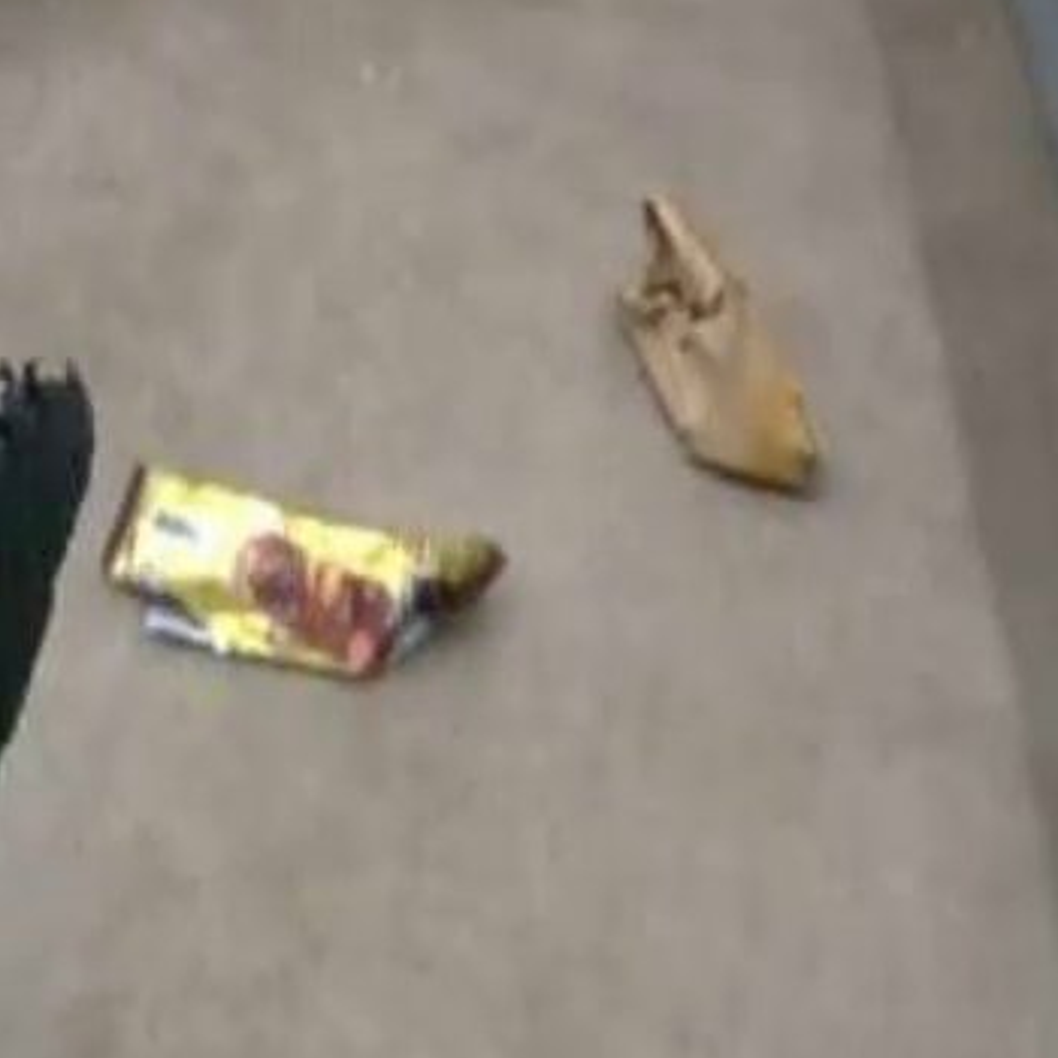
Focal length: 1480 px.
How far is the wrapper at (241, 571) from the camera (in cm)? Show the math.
True size: about 17.8 cm
Opposite edges: (110, 543), (447, 617)
Size in pixels = sqrt((447 - 110)^2 + (617 - 543)^2) = 345 px
Distance from the camera = focal length * true size / size in pixels = 1480 * 17.8 / 345 = 76.4 cm
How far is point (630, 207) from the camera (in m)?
1.060
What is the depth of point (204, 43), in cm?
121.7
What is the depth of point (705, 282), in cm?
85.0
